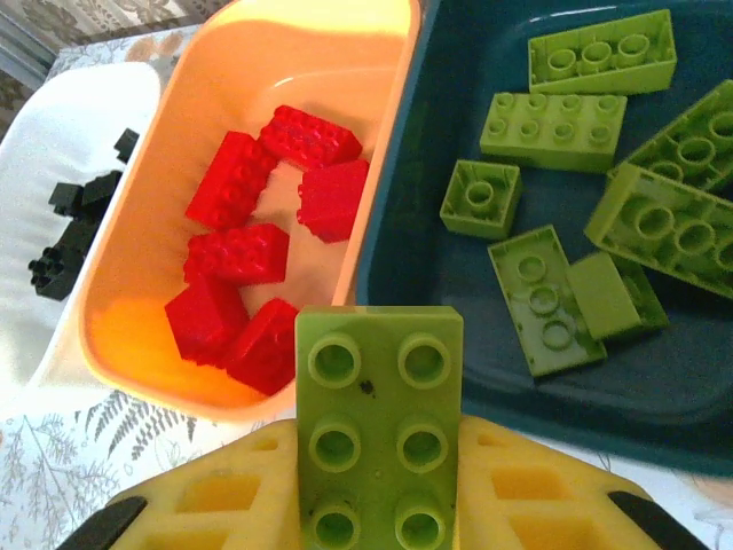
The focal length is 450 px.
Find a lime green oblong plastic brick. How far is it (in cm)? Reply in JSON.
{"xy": [378, 391], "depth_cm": 8.2}
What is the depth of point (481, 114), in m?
0.250
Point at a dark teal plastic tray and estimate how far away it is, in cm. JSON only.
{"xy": [641, 425], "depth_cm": 17.7}
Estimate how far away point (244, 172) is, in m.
0.283
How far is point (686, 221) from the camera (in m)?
0.164
